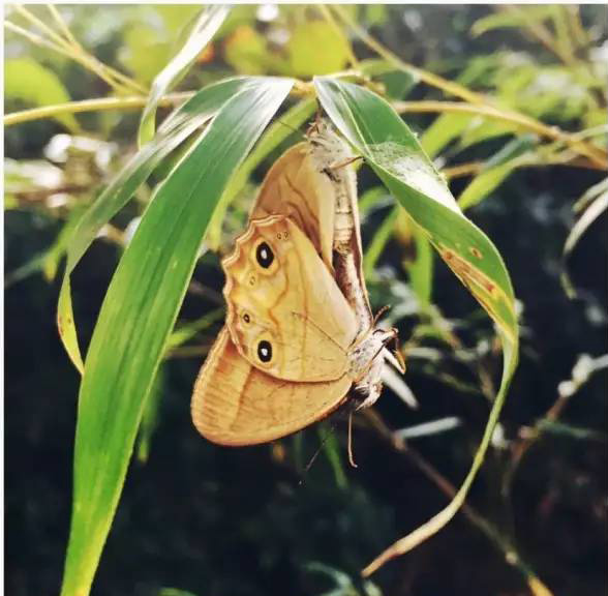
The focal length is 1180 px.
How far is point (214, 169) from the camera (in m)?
0.149
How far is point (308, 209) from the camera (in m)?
0.180
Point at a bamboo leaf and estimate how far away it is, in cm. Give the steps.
Pixel: (443, 235)
Opposite edges: (368, 90), (463, 500)
Span in pixels = sqrt((463 - 368)^2 + (500 - 90)^2) = 421 px
Physical span ≈ 5.4 cm
Depth = focal length * physical span / span in pixels = 1180 * 5.4 / 421 = 15.1 cm
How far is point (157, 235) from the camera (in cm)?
14.9
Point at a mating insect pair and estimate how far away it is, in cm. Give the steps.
Pixel: (294, 307)
Opposite edges: (266, 441), (328, 124)
Span in pixels = sqrt((328 - 266)^2 + (441 - 124)^2) = 323 px
Physical span ≈ 4.9 cm
Depth = focal length * physical span / span in pixels = 1180 * 4.9 / 323 = 17.9 cm
